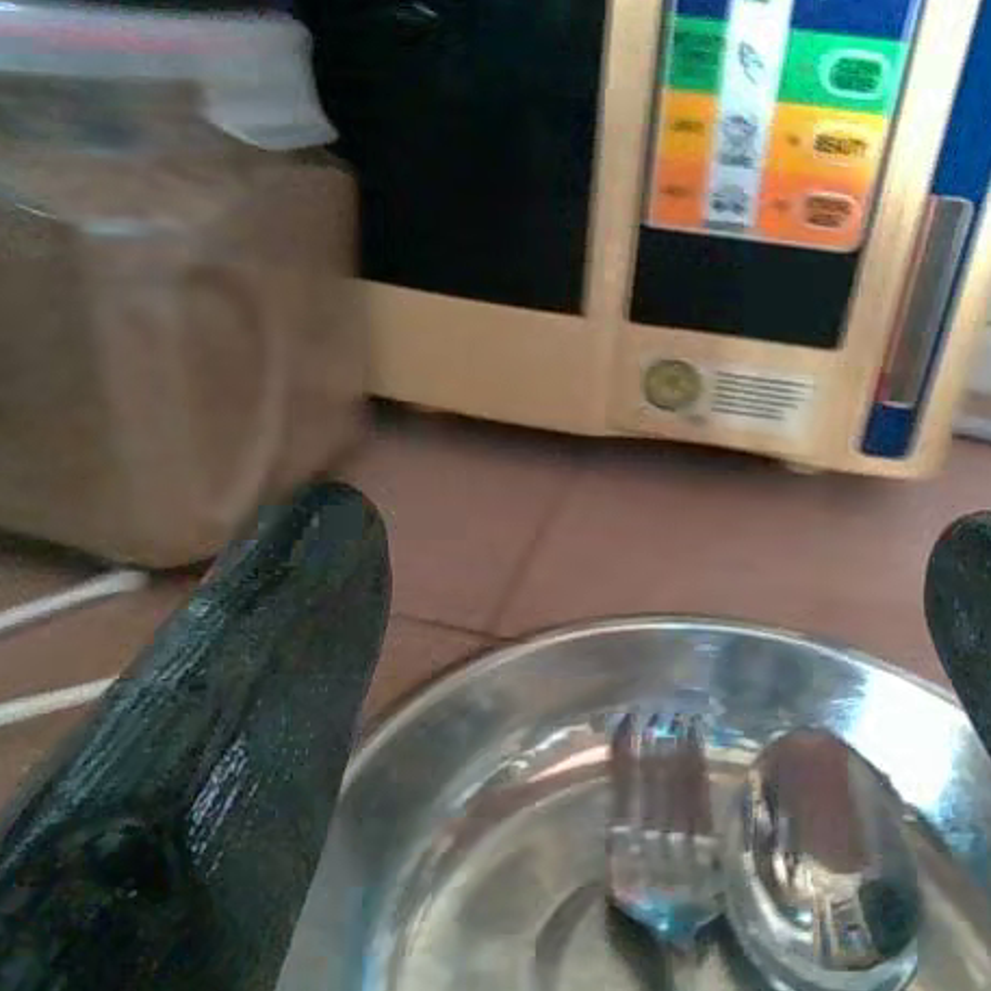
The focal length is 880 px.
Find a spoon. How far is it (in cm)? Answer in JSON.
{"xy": [825, 907], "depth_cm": 17.5}
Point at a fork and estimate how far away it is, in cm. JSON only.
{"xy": [664, 846], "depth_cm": 18.8}
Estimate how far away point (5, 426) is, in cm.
22.5
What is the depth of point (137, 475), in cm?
23.0
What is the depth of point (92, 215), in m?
0.20
